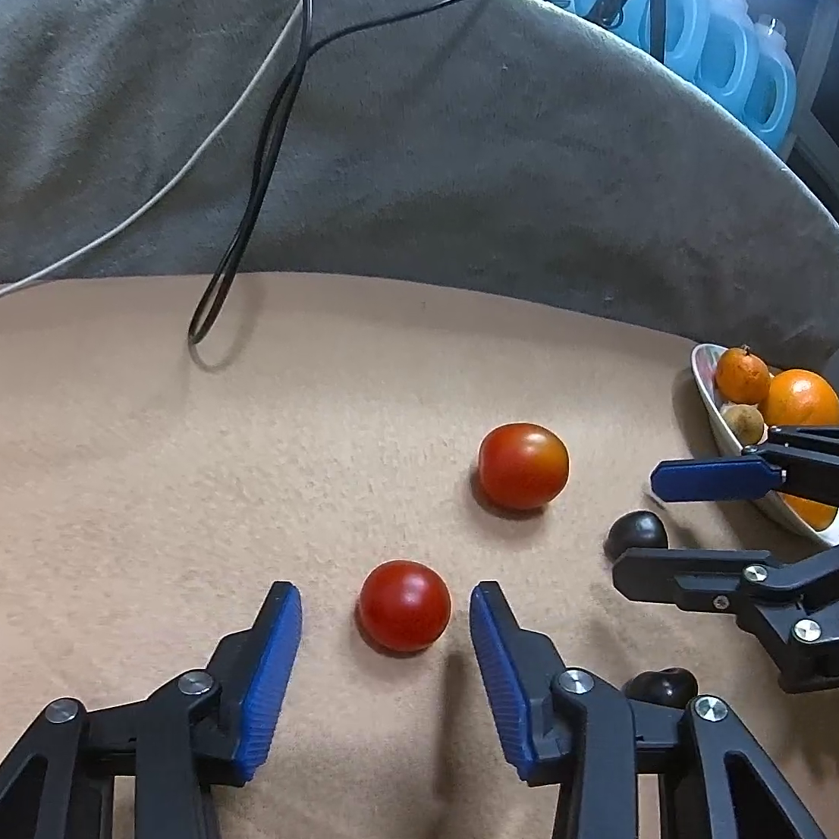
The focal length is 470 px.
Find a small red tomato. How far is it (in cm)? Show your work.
Position in the image: (405, 607)
Endpoints: (387, 654), (420, 564)
Size in the image = √((420 - 387)² + (654 - 564)²) = 96 px
True size ≈ 2.6 cm
Depth = focal length × true size / size in the image = 470 × 2.6 / 96 = 12.7 cm
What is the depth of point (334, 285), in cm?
23.6
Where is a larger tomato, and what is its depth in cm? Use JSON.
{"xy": [523, 466], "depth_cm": 15.1}
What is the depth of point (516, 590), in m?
0.145
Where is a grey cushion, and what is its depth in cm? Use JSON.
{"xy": [396, 159], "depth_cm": 19.7}
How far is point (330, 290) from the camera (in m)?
0.231
